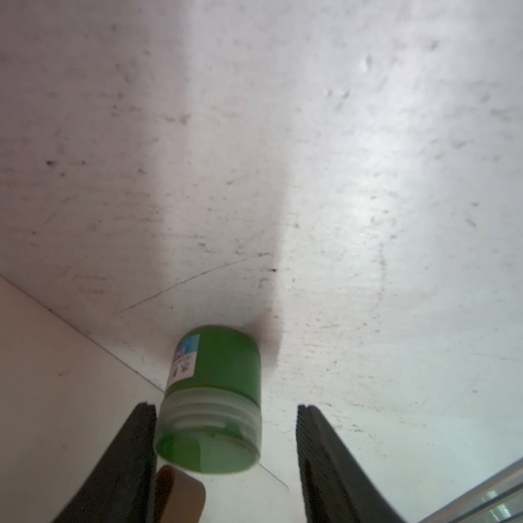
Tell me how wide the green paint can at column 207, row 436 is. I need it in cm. 3.0 cm
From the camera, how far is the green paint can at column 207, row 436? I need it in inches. 3.2 in
